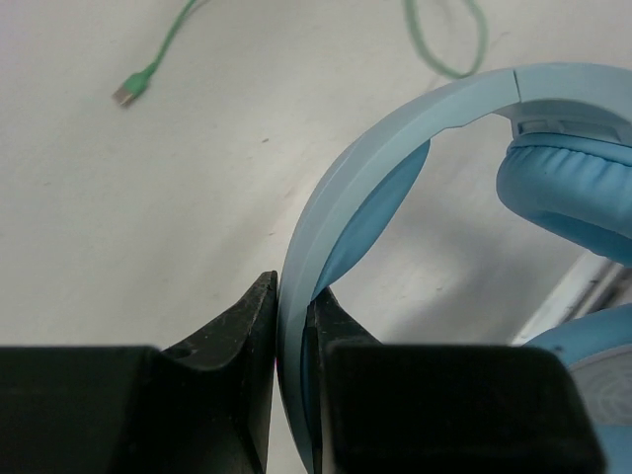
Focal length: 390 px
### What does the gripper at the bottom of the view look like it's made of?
Black plastic or rubber

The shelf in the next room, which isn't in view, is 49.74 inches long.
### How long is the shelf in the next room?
The shelf in the next room is 49.74 inches long.

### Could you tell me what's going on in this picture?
A dark gripper is at a pair of light blue headphones above a pale surface, with a green USB cable in the background.

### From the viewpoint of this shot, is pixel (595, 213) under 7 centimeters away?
No

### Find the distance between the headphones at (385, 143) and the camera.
I'd estimate 11 centimeters.

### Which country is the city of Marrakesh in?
Marrakesh is in Morocco.

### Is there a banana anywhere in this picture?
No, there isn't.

